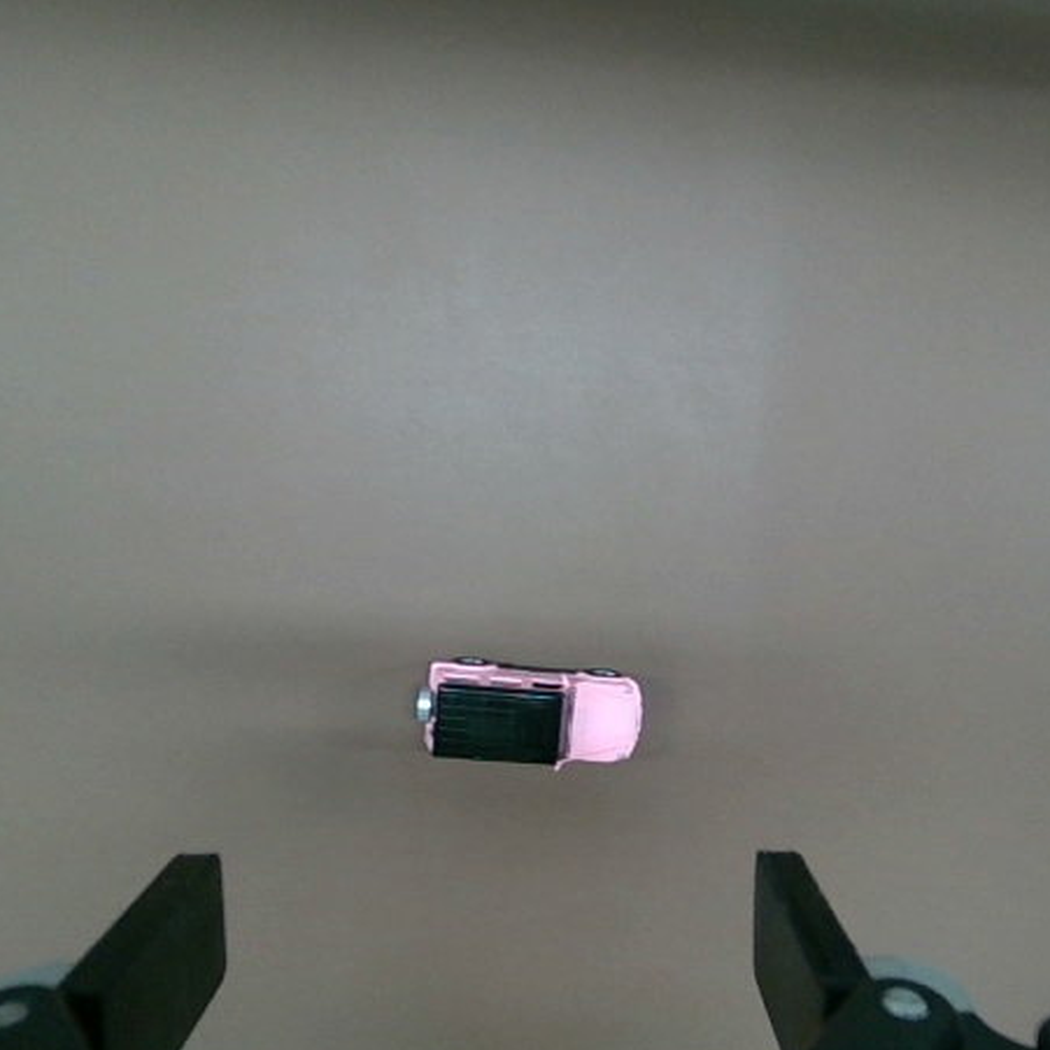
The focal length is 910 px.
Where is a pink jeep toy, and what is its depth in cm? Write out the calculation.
Position in the image: (485, 711)
Endpoints: (417, 705), (642, 724)
Size in pixels = √((642 - 417)² + (724 - 705)²) = 226 px
True size ≈ 13.3 cm
Distance from the camera = focal length · true size / size in pixels = 910 · 13.3 / 226 = 53.6 cm
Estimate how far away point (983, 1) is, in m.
0.546
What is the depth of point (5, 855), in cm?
53.7
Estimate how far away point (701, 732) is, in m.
0.563
